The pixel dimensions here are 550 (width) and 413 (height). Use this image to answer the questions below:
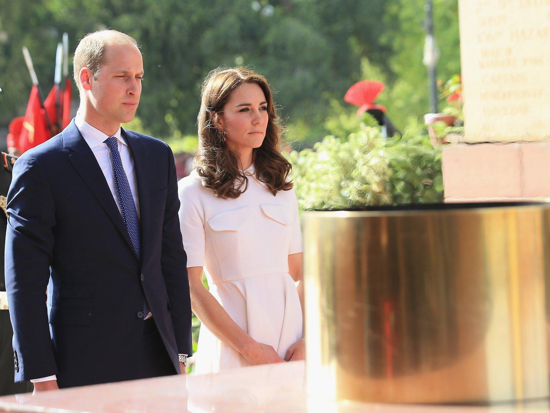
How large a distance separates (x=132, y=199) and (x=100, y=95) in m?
0.38

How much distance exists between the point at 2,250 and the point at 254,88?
131 centimetres

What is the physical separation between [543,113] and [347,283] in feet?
16.4

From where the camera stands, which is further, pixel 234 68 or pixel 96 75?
pixel 234 68

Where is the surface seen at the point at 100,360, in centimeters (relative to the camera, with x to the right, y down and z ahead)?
(-57, 50, 544)

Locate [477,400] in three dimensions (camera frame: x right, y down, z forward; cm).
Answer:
(23, 22, 193)

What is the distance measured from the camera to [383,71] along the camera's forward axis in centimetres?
7104

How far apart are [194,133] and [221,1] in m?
5.20

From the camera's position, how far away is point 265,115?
713cm

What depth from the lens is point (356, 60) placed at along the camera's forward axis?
69080 millimetres

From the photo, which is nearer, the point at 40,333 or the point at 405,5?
the point at 40,333

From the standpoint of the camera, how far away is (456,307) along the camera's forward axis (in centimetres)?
192

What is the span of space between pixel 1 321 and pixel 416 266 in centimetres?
553

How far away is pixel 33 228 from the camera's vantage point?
5.29 metres

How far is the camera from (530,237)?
1978 mm

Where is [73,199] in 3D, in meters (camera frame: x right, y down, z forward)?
(-0.66, -0.02, 5.46)

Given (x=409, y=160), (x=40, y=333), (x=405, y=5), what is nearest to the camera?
(x=40, y=333)

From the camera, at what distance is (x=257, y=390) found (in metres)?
2.26

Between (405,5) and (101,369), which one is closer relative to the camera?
(101,369)

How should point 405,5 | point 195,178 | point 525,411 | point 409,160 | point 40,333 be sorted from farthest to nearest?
point 405,5
point 409,160
point 195,178
point 40,333
point 525,411

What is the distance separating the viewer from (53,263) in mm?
5498

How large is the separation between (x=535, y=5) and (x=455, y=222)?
5051 mm

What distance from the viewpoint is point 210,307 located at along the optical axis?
21.4 feet
